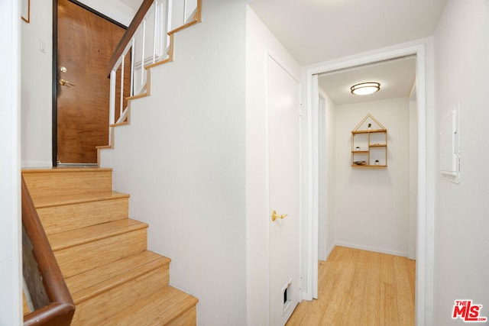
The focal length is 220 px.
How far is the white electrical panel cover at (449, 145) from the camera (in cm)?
118.8
